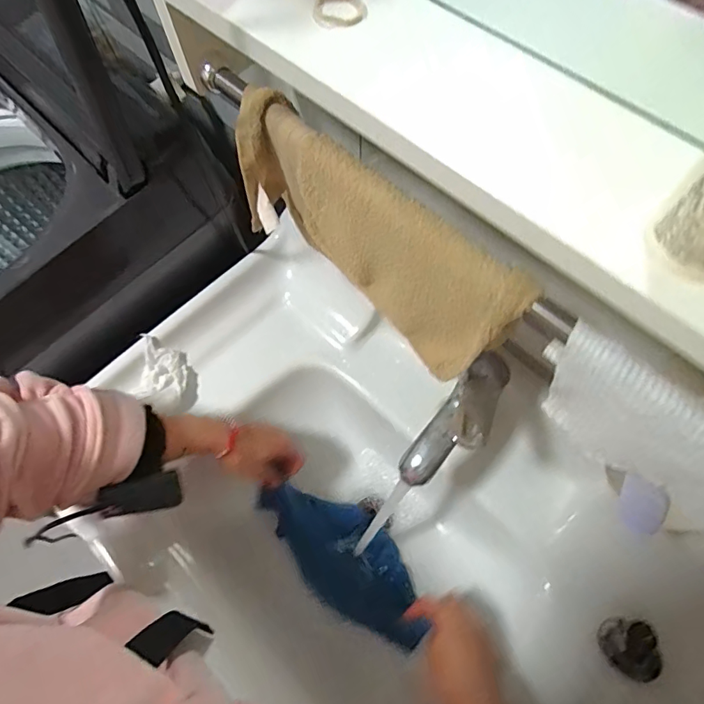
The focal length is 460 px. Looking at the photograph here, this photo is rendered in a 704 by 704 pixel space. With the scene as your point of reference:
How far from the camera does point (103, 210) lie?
1.654ft

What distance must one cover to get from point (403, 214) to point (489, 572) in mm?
490

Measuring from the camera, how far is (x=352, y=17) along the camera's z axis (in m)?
0.288

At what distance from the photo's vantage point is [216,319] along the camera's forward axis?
24.62 inches

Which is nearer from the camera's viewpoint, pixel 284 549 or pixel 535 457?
pixel 535 457

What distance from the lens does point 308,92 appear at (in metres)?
0.286

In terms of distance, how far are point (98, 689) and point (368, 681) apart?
0.373 metres

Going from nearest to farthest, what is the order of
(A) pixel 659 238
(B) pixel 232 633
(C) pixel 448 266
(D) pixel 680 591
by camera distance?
(A) pixel 659 238 → (C) pixel 448 266 → (D) pixel 680 591 → (B) pixel 232 633

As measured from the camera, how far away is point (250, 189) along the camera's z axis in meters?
0.412

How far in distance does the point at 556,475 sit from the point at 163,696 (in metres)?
0.446

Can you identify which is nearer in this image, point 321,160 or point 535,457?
point 321,160

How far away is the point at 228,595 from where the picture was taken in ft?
1.954

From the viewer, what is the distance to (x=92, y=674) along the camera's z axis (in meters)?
0.268

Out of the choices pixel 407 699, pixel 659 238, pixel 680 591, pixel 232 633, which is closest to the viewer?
pixel 659 238

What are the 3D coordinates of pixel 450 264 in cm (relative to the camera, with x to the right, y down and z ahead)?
(6.8, -6.1, 31.6)

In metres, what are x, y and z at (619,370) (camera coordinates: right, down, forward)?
(0.159, 0.011, 0.272)

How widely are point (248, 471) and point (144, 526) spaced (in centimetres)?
15.9

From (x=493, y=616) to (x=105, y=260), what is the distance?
2.209 feet

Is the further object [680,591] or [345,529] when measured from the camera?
[345,529]

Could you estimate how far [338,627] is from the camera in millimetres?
582

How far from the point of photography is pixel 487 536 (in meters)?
0.602

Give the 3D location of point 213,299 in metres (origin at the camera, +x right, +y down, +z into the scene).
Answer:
(-0.189, -0.071, 0.621)

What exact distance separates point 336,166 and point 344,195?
2.2cm
